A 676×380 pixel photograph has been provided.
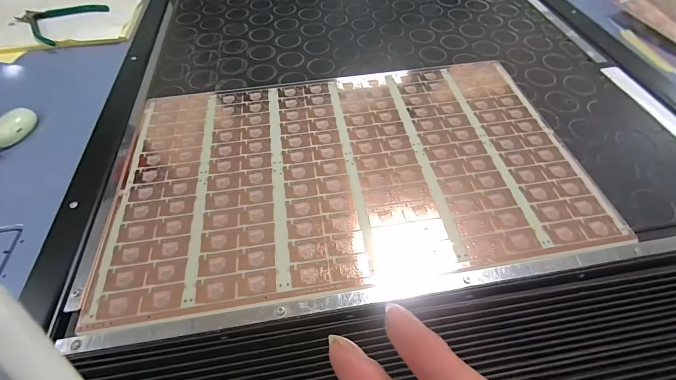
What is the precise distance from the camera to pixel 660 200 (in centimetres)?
30.8

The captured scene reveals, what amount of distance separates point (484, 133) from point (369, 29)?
28.3 cm

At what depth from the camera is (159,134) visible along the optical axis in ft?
1.22

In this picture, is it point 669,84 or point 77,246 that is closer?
point 77,246

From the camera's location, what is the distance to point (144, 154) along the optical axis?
354 millimetres

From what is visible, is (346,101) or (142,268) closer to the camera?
(142,268)

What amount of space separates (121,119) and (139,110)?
0.081ft

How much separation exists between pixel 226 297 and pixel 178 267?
59 millimetres

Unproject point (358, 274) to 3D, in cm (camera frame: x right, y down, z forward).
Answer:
(1.9, 7.8, 27.0)

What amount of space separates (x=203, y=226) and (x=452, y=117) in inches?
12.84

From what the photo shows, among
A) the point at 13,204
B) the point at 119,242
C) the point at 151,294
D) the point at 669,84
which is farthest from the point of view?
the point at 669,84

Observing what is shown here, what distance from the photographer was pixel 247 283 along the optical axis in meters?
0.27

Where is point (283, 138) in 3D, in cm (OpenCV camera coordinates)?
(-6.8, -6.4, 36.4)

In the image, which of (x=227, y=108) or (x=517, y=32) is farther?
(x=517, y=32)

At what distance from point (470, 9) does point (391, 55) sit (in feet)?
0.69

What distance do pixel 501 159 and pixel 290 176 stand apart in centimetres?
24.6

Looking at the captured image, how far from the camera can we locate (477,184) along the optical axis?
0.32m

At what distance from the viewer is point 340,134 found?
1.204 ft

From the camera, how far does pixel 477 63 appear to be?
1.456 ft

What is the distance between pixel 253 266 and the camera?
0.906 feet

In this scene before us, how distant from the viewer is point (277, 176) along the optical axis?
33.3 centimetres

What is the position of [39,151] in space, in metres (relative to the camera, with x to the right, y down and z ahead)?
(-0.409, -0.053, 0.400)

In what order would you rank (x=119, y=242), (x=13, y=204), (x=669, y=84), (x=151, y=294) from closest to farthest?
(x=151, y=294), (x=119, y=242), (x=13, y=204), (x=669, y=84)
